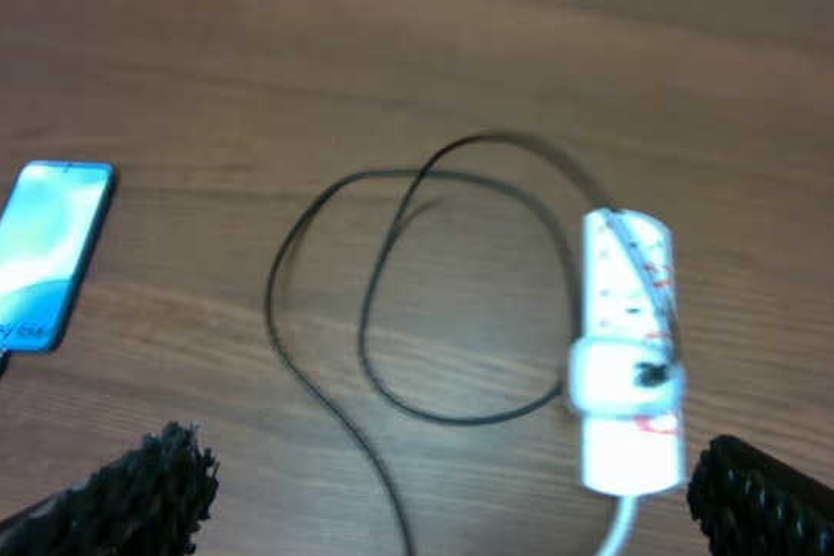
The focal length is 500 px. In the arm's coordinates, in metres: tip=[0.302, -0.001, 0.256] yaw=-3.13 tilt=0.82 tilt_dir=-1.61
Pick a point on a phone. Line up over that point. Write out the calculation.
Phone: at (37, 255)
Spot straight below the gripper: (444, 473)
Offset right in the image ≈ -0.322 m
Offset up in the image ≈ 0.154 m
Image right, in the arm's axes = (cos(yaw), sin(yaw)) = (cos(-3.13), sin(-3.13)) = (-1.000, -0.012)
Image up, in the arm's axes = (-sin(yaw), cos(yaw)) = (0.012, -1.000)
Move = offset right × image right + offset up × image up = -0.322 × (-1.000, -0.012) + 0.154 × (0.012, -1.000) = (0.324, -0.150) m
New position = tip + move = (0.302, -0.001) + (0.324, -0.150) = (0.626, -0.151) m
Distance to move = √(0.324² + (-0.150)²) = 0.357 m
Already lined up (within 0.02 m)? 0.357 ≥ 0.02, so no
